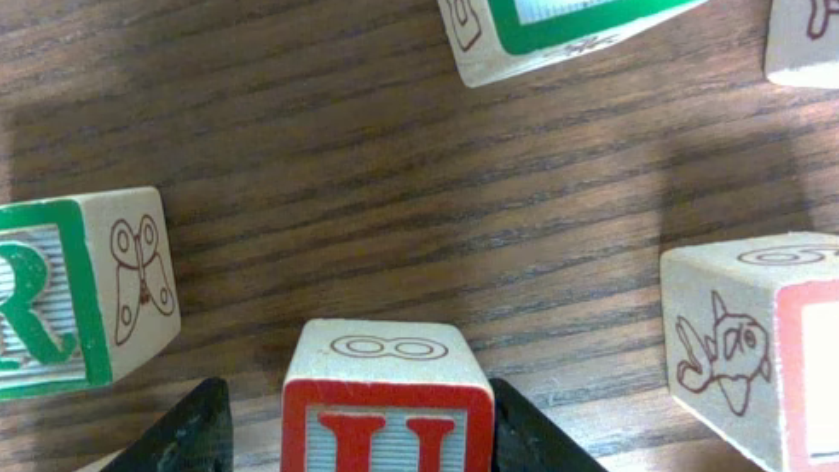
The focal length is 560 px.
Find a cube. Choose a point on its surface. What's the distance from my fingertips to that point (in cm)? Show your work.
Where the fingertips would meet: pixel (342, 411), depth ≈ 9.5 cm
Cube: pixel (34, 300), depth ≈ 7.7 cm
Forward = object depth - fingertip depth = 7.7 - 9.5 = -1.8 cm
Right of the fingertips ≈ -4.3 cm
Down from the fingertips ≈ -2.2 cm
Distance = √(forward² + right² + down²) = √((-1.8)² + (-4.3)² + (-2.2)²) = 5.2 cm
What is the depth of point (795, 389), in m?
0.076
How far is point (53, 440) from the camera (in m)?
0.111
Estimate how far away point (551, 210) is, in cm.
10.4
